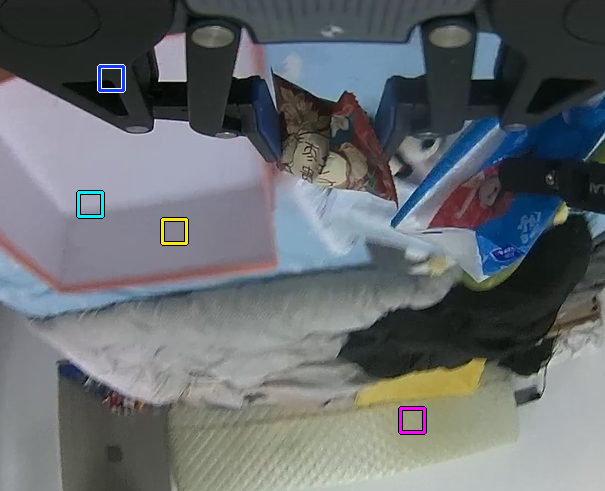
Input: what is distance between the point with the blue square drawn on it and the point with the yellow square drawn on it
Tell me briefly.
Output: Best guess: 0.465 metres.
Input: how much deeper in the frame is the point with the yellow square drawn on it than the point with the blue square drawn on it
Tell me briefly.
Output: Around 0.446 metres deeper.
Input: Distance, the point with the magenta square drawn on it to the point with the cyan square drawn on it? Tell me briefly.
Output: Just about 1.829 metres.
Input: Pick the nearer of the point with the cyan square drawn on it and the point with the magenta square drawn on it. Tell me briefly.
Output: The point with the cyan square drawn on it is the nearer one.
